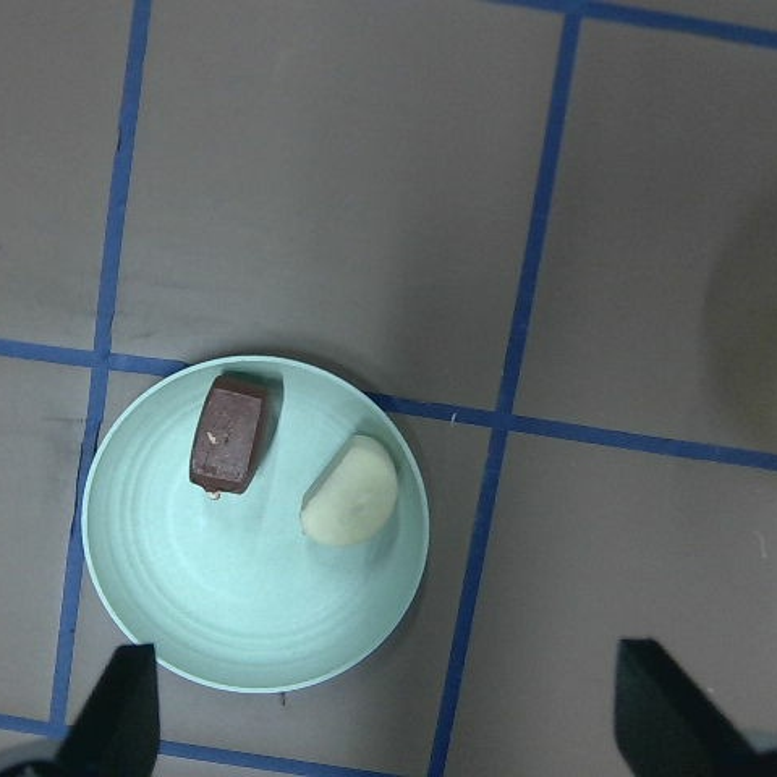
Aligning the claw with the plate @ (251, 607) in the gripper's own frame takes 0.056 m to the left and 0.105 m down.
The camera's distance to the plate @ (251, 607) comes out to 0.456 m.
